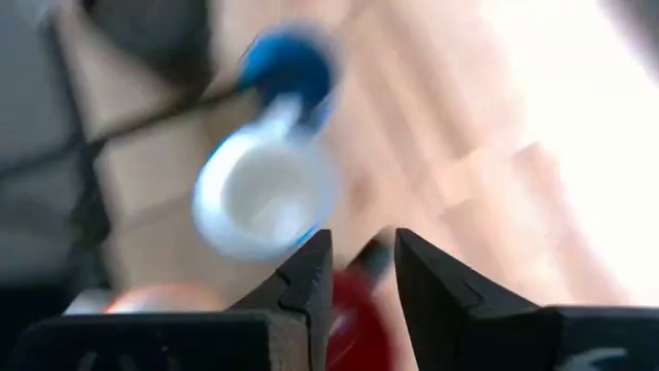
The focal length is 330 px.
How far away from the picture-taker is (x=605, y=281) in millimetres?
371

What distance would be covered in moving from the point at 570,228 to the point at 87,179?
0.535 metres

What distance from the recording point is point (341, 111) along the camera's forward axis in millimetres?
391

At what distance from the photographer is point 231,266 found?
341 mm

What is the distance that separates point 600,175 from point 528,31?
0.204 m

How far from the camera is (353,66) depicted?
405mm

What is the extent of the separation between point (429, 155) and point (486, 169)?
0.069m

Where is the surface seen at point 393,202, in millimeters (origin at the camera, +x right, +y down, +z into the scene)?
(64, 18, 372)

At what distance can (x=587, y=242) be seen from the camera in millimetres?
379

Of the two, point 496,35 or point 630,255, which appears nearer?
point 630,255

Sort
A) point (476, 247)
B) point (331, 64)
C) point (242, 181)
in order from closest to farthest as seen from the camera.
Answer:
point (242, 181) → point (331, 64) → point (476, 247)

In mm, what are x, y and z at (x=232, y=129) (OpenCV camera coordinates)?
(-116, -64, 376)

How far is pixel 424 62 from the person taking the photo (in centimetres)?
41.4

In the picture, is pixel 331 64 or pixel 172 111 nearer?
pixel 331 64

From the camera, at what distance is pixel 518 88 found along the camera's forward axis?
416 mm

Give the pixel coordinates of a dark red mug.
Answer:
[354,319]

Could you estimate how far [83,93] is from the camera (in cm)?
37.1
